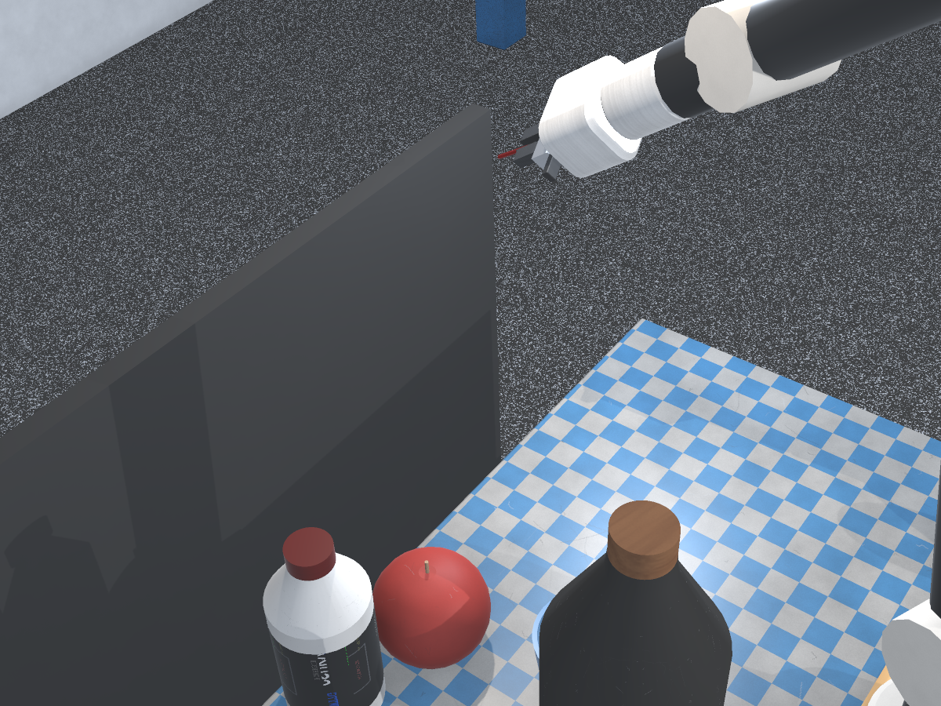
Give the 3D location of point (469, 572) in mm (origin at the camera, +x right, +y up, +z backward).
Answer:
(-1, -144, -808)

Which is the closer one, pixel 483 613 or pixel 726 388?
pixel 483 613

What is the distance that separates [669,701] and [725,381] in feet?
1.757

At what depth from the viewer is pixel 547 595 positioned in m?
0.873

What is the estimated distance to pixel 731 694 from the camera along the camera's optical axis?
806 mm

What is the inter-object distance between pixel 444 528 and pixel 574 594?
38.1 cm

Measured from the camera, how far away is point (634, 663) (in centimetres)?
52.4

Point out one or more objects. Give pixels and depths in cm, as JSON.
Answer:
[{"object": "bottle", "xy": [324, 625], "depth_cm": 72.7}]

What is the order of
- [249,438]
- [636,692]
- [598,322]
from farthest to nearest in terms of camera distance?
1. [598,322]
2. [249,438]
3. [636,692]

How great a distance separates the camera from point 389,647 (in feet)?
2.631

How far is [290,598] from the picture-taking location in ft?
2.387

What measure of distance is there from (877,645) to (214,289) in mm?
530

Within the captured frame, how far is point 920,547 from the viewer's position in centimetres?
89.2

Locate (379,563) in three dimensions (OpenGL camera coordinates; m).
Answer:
(-0.092, -0.212, -1.238)

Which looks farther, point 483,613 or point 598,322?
point 598,322

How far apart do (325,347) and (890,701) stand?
1.677 ft

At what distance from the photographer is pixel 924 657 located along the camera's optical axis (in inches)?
26.32

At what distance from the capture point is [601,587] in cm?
52.7
